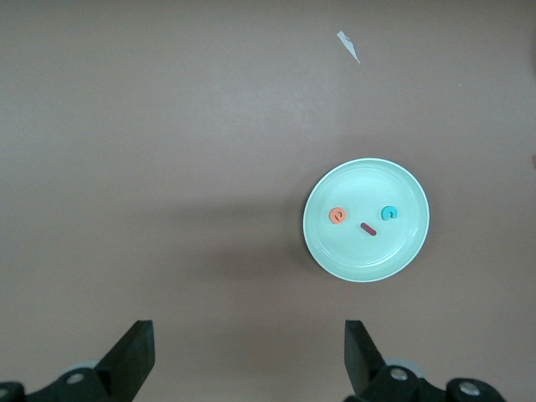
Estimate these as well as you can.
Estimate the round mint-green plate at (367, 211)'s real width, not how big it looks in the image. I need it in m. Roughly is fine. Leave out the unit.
0.20
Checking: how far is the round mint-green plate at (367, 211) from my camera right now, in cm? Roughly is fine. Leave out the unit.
52
